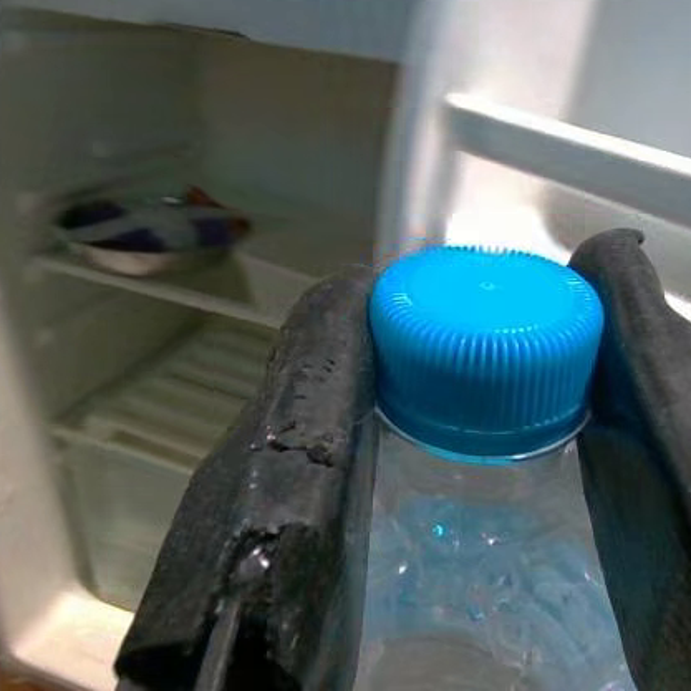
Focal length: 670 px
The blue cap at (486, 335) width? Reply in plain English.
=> Around 0.025 m, I'd say.
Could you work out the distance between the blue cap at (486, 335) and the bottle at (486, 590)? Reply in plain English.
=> Straight line: 0.050 m.
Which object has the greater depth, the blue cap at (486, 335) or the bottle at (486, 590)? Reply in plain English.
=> The bottle, it's more distant.
